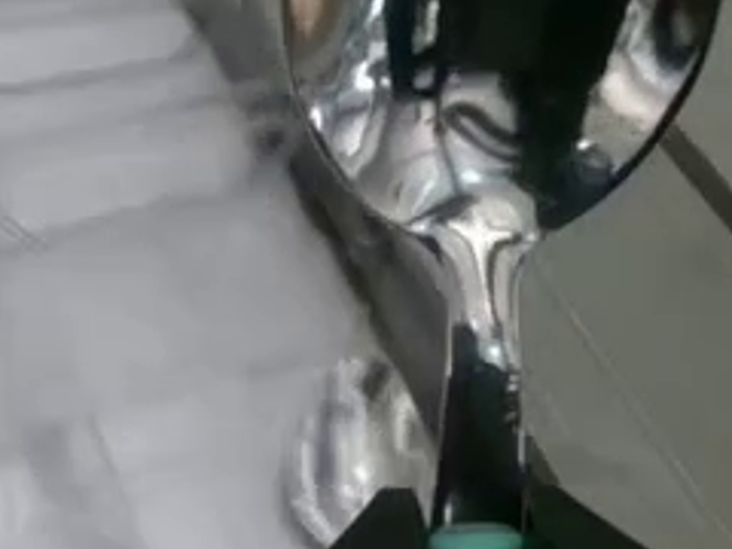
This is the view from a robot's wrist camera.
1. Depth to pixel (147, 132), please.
~364 millimeters
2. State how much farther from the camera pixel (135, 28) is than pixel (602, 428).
~80 millimeters
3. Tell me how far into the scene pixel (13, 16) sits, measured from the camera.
~387 millimeters
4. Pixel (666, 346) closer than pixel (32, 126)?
No
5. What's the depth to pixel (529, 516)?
~96 millimeters
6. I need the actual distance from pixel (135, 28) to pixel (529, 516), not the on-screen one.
~340 millimeters
